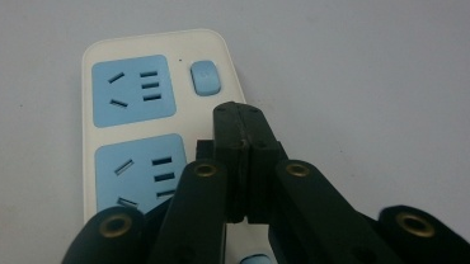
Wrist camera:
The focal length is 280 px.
Judging by eye, the power strip seen at [159, 78] is 12 cm from the camera.
The breadth of the blue switch seen at [206, 80] is about 1 cm.
